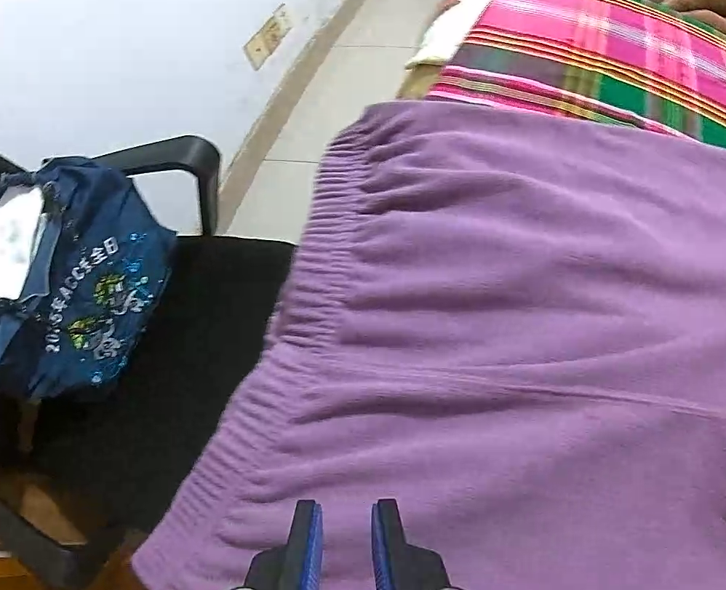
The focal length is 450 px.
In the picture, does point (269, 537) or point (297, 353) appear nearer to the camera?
point (269, 537)

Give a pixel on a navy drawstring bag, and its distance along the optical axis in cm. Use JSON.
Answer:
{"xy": [77, 294], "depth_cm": 50.0}

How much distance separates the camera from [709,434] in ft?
0.46

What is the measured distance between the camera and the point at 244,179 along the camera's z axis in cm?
119.7

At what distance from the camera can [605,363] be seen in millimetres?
164

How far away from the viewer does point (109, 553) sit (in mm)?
440

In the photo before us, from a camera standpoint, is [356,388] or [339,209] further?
[339,209]

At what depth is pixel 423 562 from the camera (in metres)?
0.08

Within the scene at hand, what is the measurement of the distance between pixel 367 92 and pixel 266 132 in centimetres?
32.5

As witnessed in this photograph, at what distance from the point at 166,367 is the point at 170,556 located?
431 mm

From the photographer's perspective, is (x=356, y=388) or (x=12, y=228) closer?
(x=356, y=388)

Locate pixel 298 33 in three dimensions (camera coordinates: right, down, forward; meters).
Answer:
(-0.188, -0.845, 1.238)

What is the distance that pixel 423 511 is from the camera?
0.521ft

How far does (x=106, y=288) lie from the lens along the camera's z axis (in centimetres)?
52.6

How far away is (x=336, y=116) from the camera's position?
1262 millimetres

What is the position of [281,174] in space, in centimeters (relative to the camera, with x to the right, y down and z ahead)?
(-21.9, -34.2, 120.7)

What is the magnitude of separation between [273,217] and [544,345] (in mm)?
1046

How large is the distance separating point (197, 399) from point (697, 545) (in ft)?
1.81
